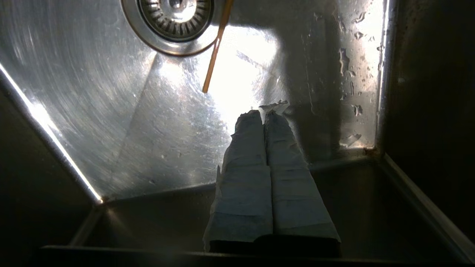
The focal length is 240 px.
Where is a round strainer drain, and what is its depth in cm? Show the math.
Location: (175, 24)
Edge pixels: (132, 27), (218, 27)
Size in pixels = 218 − 132 = 86 px
Physical size ≈ 10.2 cm
Distance from the camera = focal length × physical size / size in pixels = 240 × 10.2 / 86 = 28.5 cm
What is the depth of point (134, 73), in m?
0.31
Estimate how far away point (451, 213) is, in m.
0.24
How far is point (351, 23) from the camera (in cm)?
27.7
